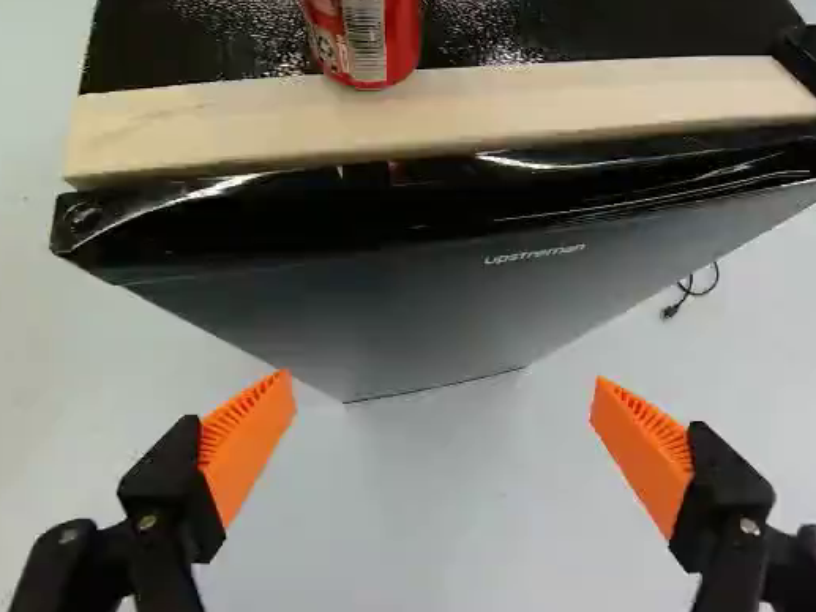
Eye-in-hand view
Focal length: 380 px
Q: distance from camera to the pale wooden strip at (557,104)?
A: Approximately 21.3 cm
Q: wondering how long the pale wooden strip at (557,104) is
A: Approximately 42.6 cm
